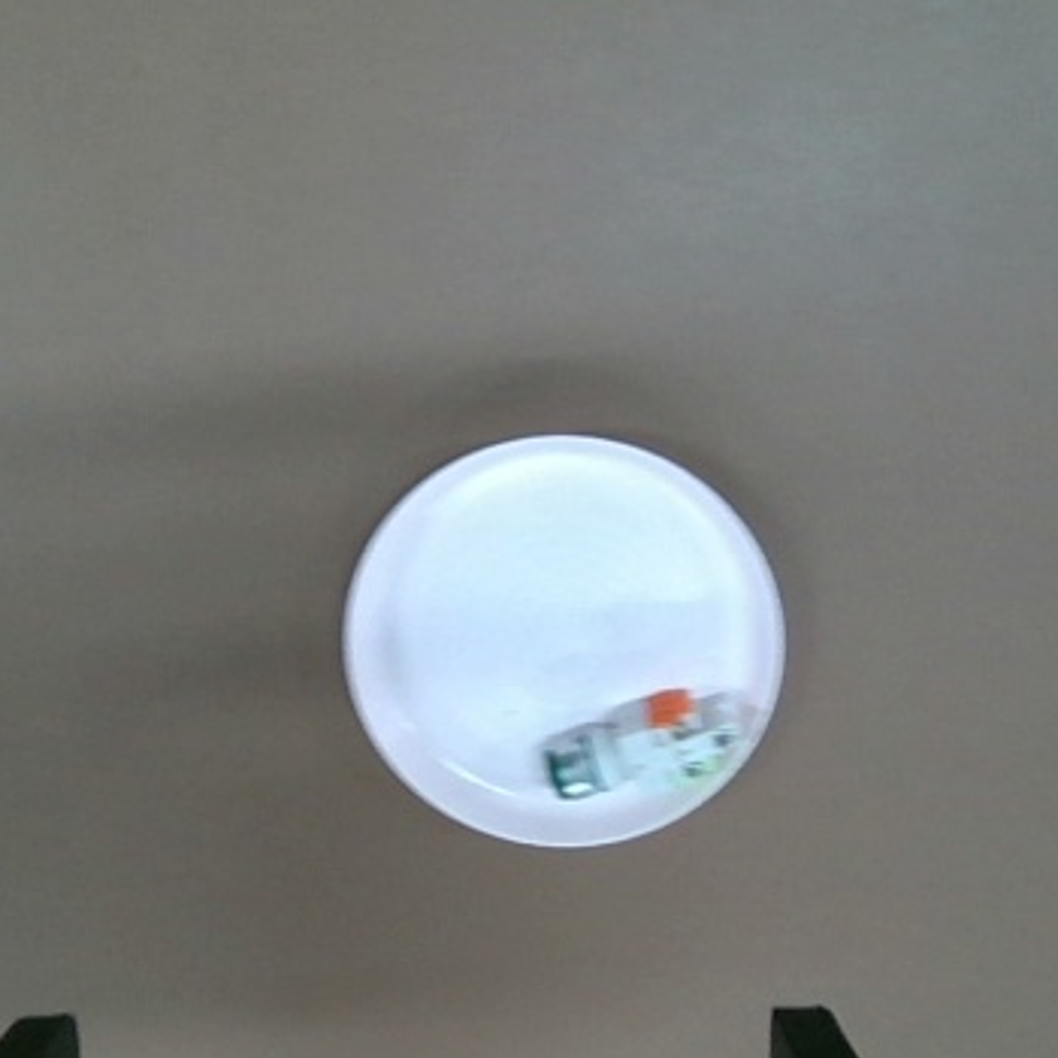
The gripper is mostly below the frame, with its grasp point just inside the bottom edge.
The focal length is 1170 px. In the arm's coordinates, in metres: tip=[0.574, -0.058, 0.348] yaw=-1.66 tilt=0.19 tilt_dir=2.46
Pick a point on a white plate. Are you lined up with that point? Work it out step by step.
White plate: pixel (560, 578)
Spot straight below the gripper: (554, 528)
Offset right in the picture ≈ 0.003 m
Offset up in the picture ≈ -0.022 m
Picture right, in the arm's axes = (cos(yaw), sin(yaw)) = (cos(-1.66), sin(-1.66)) = (-0.089, -0.996)
Picture up, in the arm's axes = (-sin(yaw), cos(yaw)) = (0.996, -0.089)
Move = offset right * picture right + offset up * picture up = 0.003 * (-0.089, -0.996) + (-0.022) * (0.996, -0.089) = (-0.022, -0.001) m
New position = tip + move = (0.574, -0.058) + (-0.022, -0.001) = (0.552, -0.059) m
Length of the move = sqrt((-0.022)^2 + (-0.001)^2) = 0.022 m
Lined up (within 0.02 m)? 0.022 >= 0.02, so no
